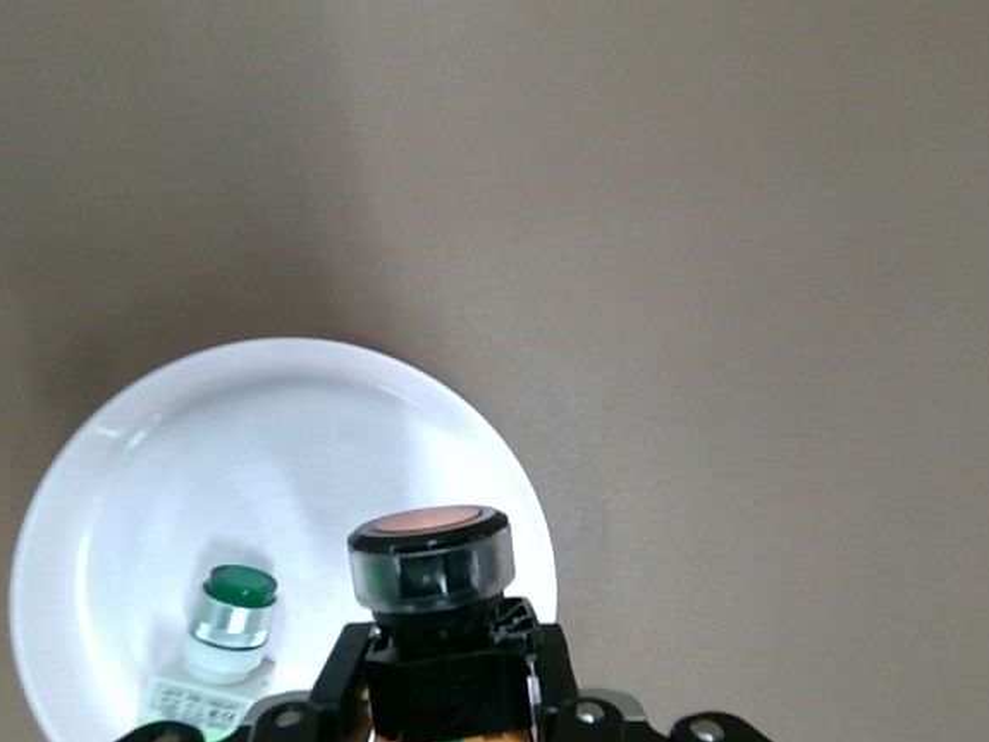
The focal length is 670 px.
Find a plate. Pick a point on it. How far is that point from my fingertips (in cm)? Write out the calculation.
Where the fingertips would meet: pixel (452, 658), depth ≈ 16.4 cm
Plate: pixel (248, 451), depth ≈ 23.0 cm
Ahead = object depth - fingertip depth = 23.0 - 16.4 = 6.6 cm
Right of the fingertips ≈ -7.5 cm
Down from the fingertips ≈ -4.7 cm
Total distance = √(ahead² + right² + down²) = √(6.6² + (-7.5)² + (-4.7)²) = 11.0 cm
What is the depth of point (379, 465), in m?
0.235
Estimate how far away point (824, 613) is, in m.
0.268
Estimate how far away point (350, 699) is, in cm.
13.0
